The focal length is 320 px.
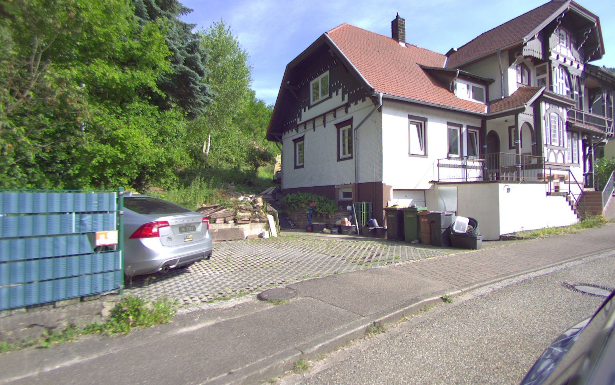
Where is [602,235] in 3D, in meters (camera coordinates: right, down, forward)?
(9.08, 1.37, 9.66)

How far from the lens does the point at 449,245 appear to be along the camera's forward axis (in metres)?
8.47

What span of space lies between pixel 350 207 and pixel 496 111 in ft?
24.8

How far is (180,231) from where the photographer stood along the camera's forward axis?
5115 millimetres

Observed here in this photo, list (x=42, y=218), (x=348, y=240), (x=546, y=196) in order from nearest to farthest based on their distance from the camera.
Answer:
1. (x=42, y=218)
2. (x=348, y=240)
3. (x=546, y=196)

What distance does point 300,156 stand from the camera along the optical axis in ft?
58.2

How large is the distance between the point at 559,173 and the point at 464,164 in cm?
465

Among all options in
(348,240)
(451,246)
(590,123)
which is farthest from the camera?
(590,123)

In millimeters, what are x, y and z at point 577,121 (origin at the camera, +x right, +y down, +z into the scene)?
(12705, -2984, 14724)

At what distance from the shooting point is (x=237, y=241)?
32.2 ft

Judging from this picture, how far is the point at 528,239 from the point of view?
9.42 metres

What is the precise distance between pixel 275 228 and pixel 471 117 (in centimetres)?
989

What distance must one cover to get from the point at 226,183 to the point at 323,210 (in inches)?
243

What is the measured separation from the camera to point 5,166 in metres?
8.41

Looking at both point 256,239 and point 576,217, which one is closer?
point 256,239

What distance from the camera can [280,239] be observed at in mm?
10077

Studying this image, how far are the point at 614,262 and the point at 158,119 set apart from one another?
1438 centimetres

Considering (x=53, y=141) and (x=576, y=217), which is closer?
(x=53, y=141)

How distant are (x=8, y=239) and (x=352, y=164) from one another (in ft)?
37.1

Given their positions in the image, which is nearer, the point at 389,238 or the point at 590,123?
the point at 389,238

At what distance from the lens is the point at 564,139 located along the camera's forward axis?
48.2 ft

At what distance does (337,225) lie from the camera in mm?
11914

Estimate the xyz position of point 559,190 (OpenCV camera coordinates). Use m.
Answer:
(11.98, 0.05, 14.89)
